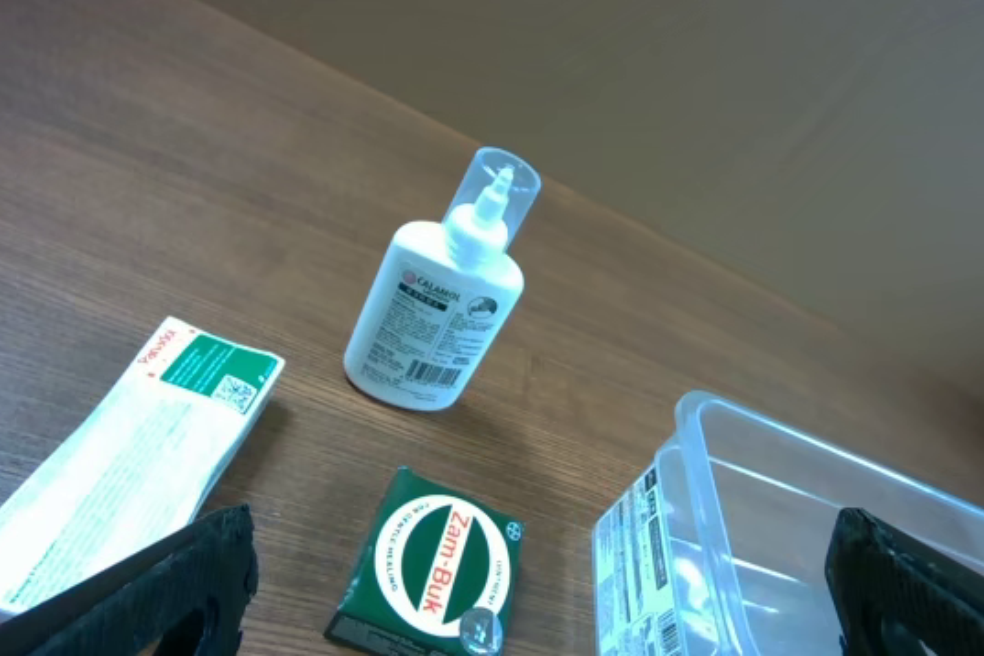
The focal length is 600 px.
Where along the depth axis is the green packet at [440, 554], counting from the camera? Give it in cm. 23.4
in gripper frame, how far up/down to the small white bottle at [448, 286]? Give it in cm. 2.6 down
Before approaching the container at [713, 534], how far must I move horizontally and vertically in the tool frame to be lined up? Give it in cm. 6.0 to the right, 8.9 down
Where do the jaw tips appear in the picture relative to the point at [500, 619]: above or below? above
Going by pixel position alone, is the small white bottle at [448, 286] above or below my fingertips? above
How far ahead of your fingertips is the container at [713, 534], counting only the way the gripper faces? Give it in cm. 8.9
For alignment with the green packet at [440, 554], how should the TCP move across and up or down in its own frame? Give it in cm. 4.2 to the left, 11.0 down
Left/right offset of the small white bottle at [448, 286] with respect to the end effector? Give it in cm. 4.3 to the left
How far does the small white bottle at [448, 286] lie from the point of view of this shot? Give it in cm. 25.9
